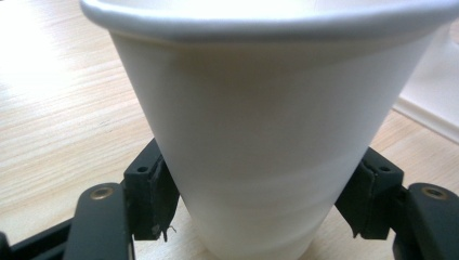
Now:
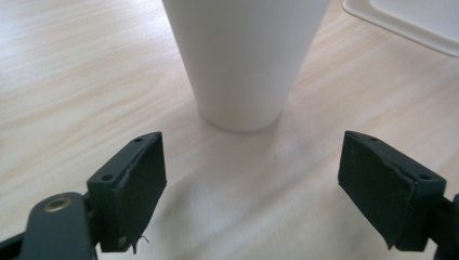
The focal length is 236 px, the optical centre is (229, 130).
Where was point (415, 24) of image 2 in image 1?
[451, 116]
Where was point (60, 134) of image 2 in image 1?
[28, 234]
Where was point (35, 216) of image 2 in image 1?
on the gripper
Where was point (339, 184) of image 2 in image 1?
out of view
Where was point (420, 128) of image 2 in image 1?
out of view
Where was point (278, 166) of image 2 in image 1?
out of view
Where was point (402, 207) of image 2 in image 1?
on the gripper
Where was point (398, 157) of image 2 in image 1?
on the gripper
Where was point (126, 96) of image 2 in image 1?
hidden
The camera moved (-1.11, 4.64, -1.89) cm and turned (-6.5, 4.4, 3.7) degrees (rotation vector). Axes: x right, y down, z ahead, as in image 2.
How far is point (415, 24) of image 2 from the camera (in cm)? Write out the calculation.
In image 1: (451, 116)
Lens distortion: small
With the camera's turn undone = (451, 116) rotated by (6.5, -4.4, -3.7) degrees = (420, 78)
Parallax in y = 78 - 24 = 54 px
Pixels from centre = 78 - 130 = -52 px
Depth = (focal length * move down - pixels from centre * move ahead) / parallax = (236 * 4.64 - (-52) * (-1.89)) / 54 = (1095.04 - 98.28) / 54 = 996.76 / 54 = 18.5 cm
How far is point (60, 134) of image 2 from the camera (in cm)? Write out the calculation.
In image 1: (28, 234)
Lens distortion: small
With the camera's turn undone = (28, 234) rotated by (6.5, -4.4, -3.7) degrees = (12, 223)
Parallax in y = 223 - 134 = 89 px
Pixels from centre = 223 - 130 = 93 px
Depth = (focal length * move down - pixels from centre * move ahead) / parallax = (236 * 4.64 - 93 * (-1.89)) / 89 = (1095.04 - (-175.77)) / 89 = 1270.81 / 89 = 14.3 cm
